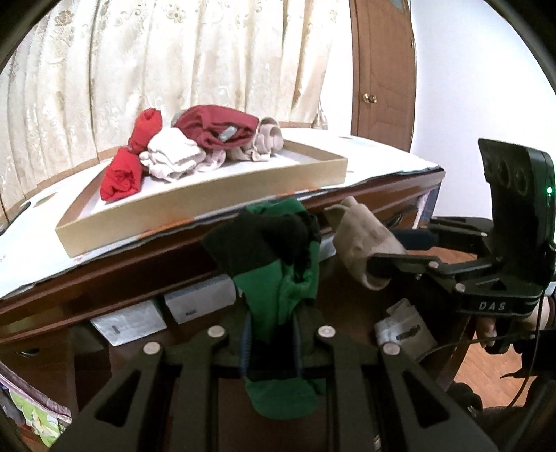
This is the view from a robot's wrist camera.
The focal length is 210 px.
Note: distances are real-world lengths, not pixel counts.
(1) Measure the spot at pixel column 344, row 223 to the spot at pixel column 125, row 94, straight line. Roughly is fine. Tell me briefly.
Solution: 0.68 m or so.
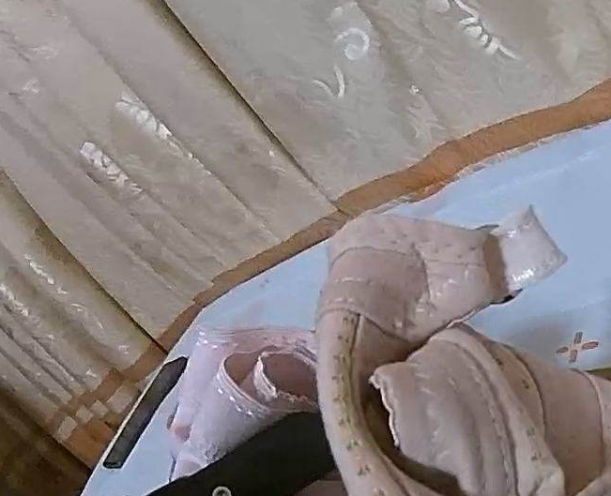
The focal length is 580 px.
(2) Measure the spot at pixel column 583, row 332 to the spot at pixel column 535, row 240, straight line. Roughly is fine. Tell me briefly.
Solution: 0.17 m or so.
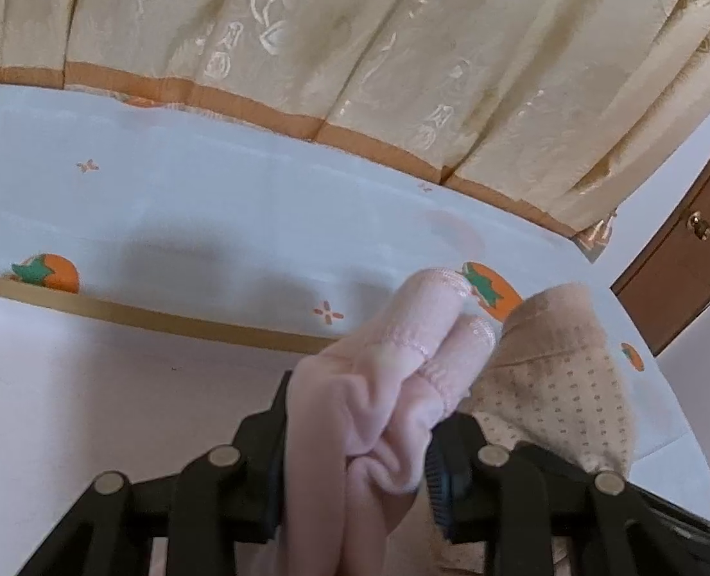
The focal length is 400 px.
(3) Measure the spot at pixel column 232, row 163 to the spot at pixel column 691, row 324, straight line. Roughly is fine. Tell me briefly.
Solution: 1.88 m or so.
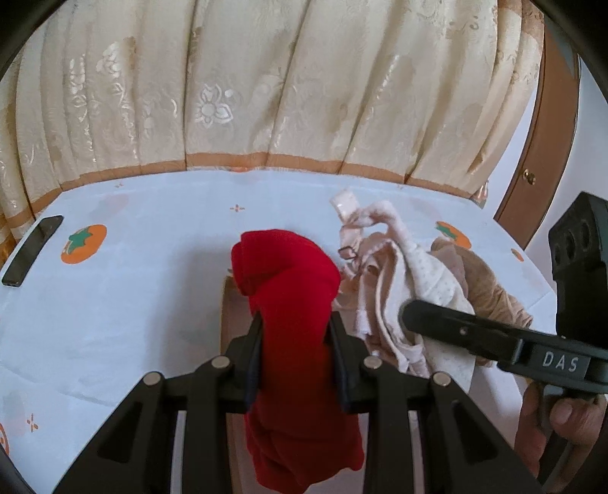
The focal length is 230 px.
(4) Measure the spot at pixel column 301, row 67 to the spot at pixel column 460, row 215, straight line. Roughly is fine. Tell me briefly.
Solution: 0.48 m or so.
